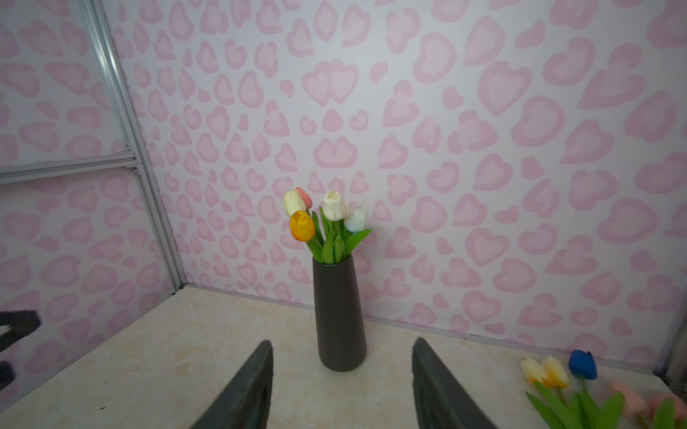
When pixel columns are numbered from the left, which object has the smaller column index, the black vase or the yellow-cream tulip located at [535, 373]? the black vase
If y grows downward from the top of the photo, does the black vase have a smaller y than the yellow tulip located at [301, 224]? no
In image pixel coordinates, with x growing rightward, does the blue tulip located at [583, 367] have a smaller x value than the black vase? no
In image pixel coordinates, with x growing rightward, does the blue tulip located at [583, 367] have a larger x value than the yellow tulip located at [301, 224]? yes
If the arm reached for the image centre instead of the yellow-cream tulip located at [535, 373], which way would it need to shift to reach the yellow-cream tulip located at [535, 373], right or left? right
